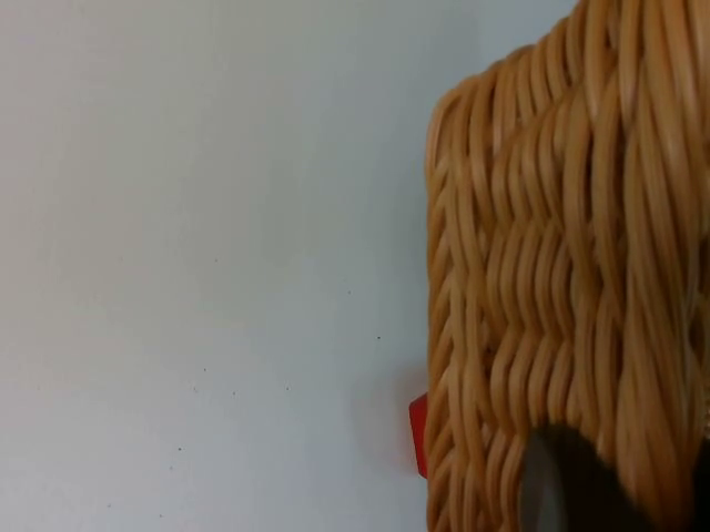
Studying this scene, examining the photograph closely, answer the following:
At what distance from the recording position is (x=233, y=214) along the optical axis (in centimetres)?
30.2

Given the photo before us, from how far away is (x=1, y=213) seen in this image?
240 millimetres

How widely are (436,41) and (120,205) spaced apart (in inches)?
8.13

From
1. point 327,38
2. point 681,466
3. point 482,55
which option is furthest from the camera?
point 482,55

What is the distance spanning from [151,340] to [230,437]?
6.2 cm

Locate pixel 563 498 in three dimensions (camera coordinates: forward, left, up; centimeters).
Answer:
(9.2, -2.7, -2.9)

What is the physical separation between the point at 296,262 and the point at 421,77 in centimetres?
13.1

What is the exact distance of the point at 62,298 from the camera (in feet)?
0.843

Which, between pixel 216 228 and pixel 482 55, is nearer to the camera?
pixel 216 228

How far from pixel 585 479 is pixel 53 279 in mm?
216

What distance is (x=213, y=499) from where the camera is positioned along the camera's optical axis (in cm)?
30.9

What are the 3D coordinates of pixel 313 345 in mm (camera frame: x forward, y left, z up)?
(340, 23, -34)

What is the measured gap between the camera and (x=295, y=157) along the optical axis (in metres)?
0.323

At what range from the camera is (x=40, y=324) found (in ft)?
0.828

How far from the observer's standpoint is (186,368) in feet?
0.964

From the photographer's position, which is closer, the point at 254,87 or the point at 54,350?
the point at 54,350

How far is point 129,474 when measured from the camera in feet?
0.922

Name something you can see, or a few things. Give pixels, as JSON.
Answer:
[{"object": "cube", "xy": [418, 436]}]
